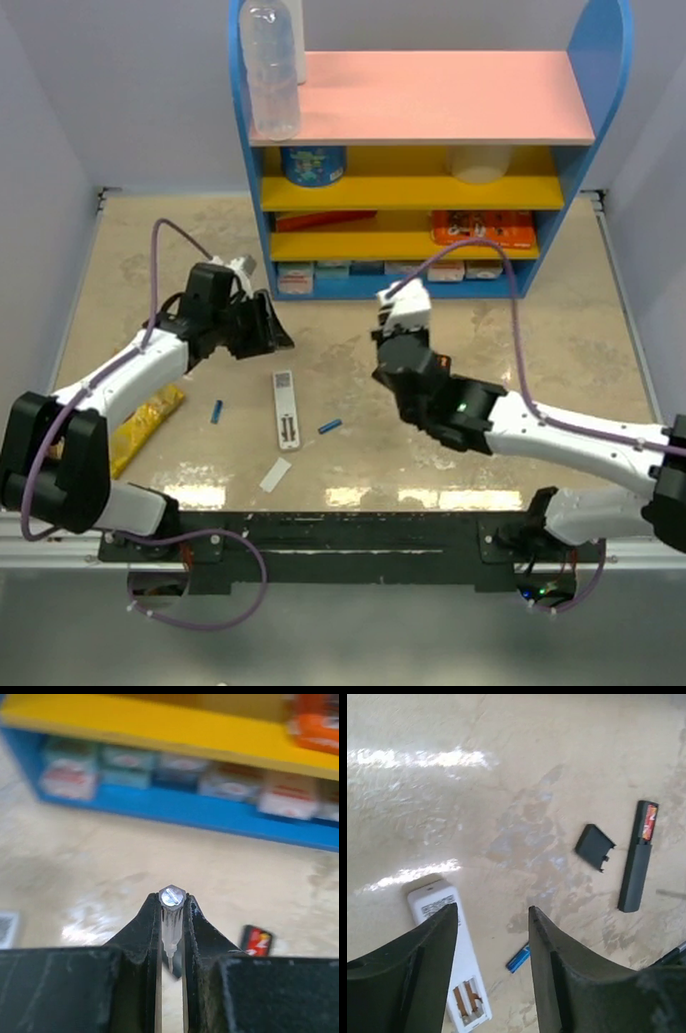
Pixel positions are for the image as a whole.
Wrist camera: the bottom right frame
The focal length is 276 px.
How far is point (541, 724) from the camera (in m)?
0.244
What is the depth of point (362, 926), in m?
0.200
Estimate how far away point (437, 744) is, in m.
0.199
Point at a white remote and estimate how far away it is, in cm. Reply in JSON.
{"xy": [465, 955], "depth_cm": 23.2}
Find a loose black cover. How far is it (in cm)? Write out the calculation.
Location: (593, 846)
Opposite edges: (586, 862), (602, 831)
Span in pixels = √((602 − 586)² + (862 − 831)²) = 35 px
Actual span ≈ 3.9 cm
Distance = focal length × actual span ÷ span in pixels = 276 × 3.9 ÷ 35 = 30.8 cm
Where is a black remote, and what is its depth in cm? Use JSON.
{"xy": [636, 871], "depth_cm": 36.5}
